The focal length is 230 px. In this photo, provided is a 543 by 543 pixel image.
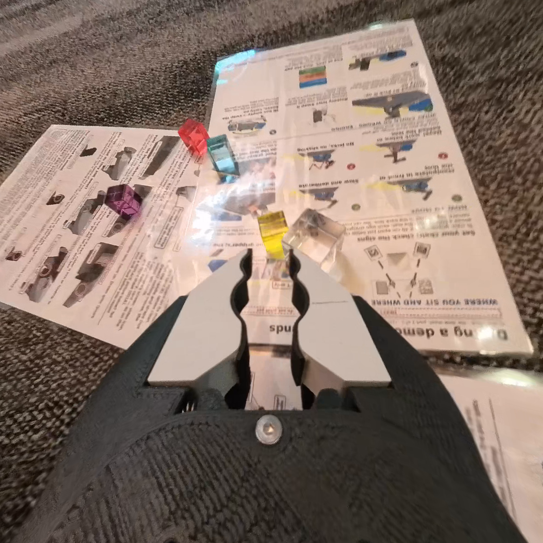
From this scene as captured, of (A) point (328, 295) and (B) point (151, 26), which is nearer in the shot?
(A) point (328, 295)

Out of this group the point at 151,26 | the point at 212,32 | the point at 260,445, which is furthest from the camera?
the point at 151,26

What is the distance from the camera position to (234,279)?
0.105m

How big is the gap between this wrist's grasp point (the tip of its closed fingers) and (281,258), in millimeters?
67

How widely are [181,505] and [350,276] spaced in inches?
7.35

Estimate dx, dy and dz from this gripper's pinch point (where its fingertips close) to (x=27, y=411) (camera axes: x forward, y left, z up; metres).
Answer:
(0.056, 0.223, -0.142)

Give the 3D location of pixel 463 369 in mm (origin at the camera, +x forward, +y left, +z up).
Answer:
(162, -137, -70)

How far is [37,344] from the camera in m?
0.234

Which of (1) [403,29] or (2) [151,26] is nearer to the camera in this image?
(1) [403,29]

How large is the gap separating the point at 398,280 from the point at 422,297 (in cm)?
2.2

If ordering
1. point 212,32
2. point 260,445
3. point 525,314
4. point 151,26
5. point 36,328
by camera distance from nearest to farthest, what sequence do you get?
point 260,445 → point 525,314 → point 36,328 → point 212,32 → point 151,26

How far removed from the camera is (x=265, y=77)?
33.0 centimetres

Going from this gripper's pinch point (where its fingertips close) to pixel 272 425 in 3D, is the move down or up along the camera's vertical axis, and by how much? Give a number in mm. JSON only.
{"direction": "down", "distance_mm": 49}

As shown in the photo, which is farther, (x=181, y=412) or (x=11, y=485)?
(x=11, y=485)

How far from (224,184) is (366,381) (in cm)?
25.8

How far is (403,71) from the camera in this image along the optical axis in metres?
0.283

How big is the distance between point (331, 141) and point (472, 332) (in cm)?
23.1

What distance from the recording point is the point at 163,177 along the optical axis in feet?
0.959

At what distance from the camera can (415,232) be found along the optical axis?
0.674 feet

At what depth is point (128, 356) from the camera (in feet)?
0.232

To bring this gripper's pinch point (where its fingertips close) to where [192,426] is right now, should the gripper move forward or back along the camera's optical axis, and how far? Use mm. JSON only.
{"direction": "back", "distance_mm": 103}

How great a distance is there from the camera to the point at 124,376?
0.213 feet

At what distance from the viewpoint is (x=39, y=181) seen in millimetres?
337

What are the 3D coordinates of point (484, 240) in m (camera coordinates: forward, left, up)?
(0.192, -0.180, 0.026)

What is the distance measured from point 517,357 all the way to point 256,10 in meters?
0.615

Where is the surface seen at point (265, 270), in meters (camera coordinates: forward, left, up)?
(0.217, 0.006, 0.001)

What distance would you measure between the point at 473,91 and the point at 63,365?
1.687 feet
